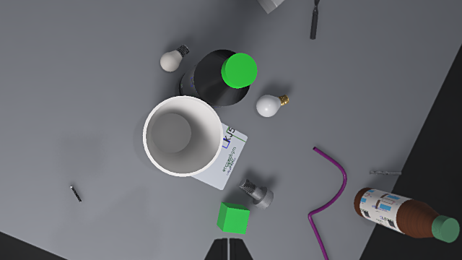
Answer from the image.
The distance separating the bolt at (76,193) from the fingertips is 33.6 centimetres.
The along-axis distance from the fingertips to the block at (233,218) works out to 24.8 centimetres.
The Euclidean distance from the gripper fingertips to the bulb at (173,58) is 32.6 centimetres.
Lining up the fingers on the spot at pixel (229,64) means moving them 0.1 centimetres right and 3.4 centimetres up.
To reach the cup at (182,136), the hand has to go left.
